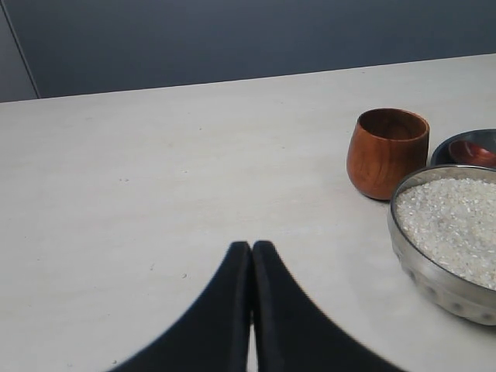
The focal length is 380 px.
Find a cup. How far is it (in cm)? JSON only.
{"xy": [387, 152], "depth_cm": 35.3}
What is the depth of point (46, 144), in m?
0.520
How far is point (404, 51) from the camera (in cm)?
98.6
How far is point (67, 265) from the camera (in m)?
0.345
